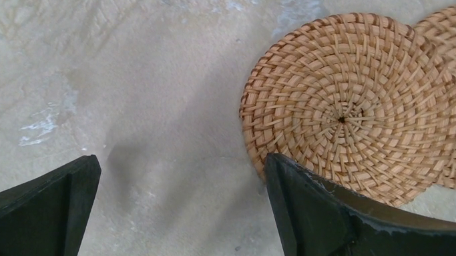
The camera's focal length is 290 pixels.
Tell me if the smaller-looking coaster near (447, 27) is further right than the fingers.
yes
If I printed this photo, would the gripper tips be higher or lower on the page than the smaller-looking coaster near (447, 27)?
Lower.
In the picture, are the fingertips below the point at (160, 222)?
No.
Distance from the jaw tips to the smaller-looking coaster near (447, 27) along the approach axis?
Approximately 5.4 centimeters.
